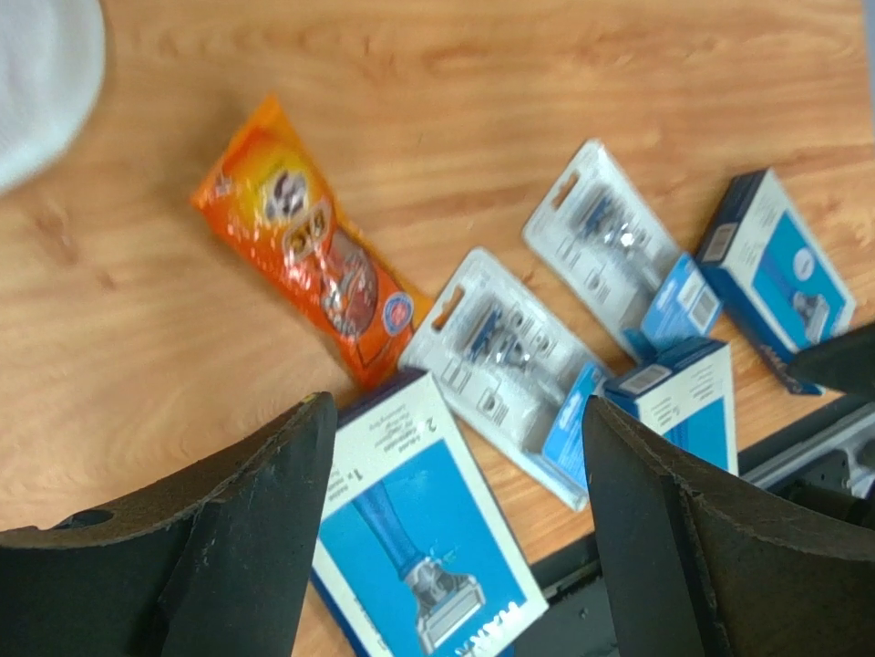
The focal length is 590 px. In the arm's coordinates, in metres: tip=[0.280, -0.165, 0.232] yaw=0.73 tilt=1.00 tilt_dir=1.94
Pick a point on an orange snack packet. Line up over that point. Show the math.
Orange snack packet: pixel (265, 202)
Where the gripper would land: (277, 373)
Offset right in the image ≈ -0.017 m
Offset up in the image ≈ 0.088 m
Image right, in the arm's axes = (cos(yaw), sin(yaw)) = (cos(0.73), sin(0.73)) = (0.745, 0.667)
Image up, in the arm's axes = (-sin(yaw), cos(yaw)) = (-0.667, 0.745)
Move = offset right × image right + offset up × image up = -0.017 × (0.745, 0.667) + 0.088 × (-0.667, 0.745) = (-0.071, 0.054) m
New position = tip + move = (0.280, -0.165) + (-0.071, 0.054) = (0.209, -0.111) m
Length of the move = √((-0.071)² + 0.054²) = 0.089 m
Lined up before the move (within 0.02 m)? 0.089 ≥ 0.02, so no
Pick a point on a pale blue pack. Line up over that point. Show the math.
Pale blue pack: pixel (674, 393)
Where the gripper would land: (277, 373)
Offset right in the image ≈ 0.266 m
Offset up in the image ≈ -0.014 m
Image right, in the arm's axes = (cos(yaw), sin(yaw)) = (cos(0.73), sin(0.73)) = (0.745, 0.667)
Image up, in the arm's axes = (-sin(yaw), cos(yaw)) = (-0.667, 0.745)
Move = offset right × image right + offset up × image up = 0.266 × (0.745, 0.667) + (-0.014) × (-0.667, 0.745) = (0.208, 0.167) m
New position = tip + move = (0.280, -0.165) + (0.208, 0.167) = (0.488, 0.002) m
Length of the move = √(0.208² + 0.167²) = 0.267 m
Lined up before the move (within 0.02 m)? 0.267 ≥ 0.02, so no
